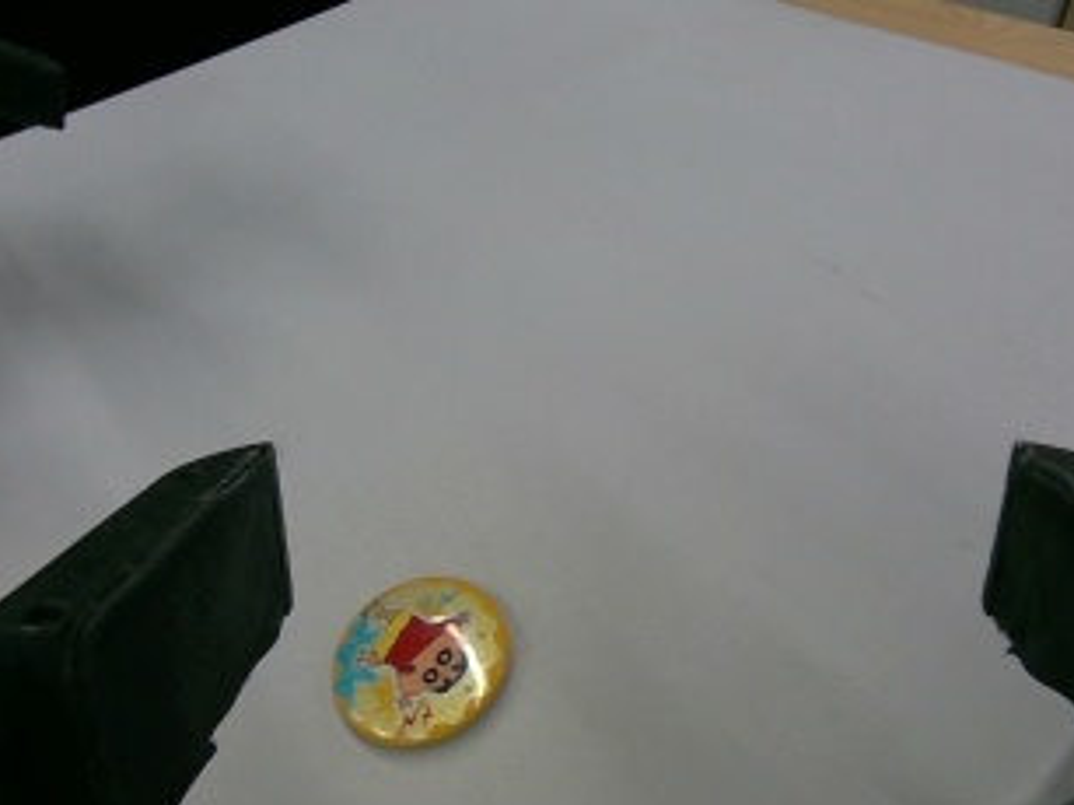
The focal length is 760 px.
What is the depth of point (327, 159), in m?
0.355
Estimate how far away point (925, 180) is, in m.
0.300
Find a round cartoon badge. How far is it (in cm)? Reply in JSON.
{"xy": [425, 642], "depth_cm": 18.5}
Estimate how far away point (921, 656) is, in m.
0.177
